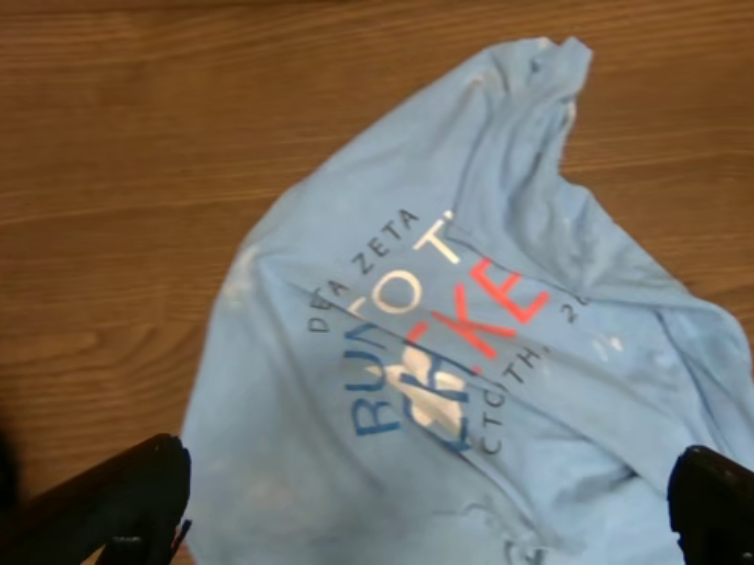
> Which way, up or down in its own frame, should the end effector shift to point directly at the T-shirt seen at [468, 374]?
Down.
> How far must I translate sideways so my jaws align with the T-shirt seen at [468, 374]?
Right by 0.025 m.
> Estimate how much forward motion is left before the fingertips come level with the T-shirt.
0.233 m.
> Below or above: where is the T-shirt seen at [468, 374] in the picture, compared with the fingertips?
Above.
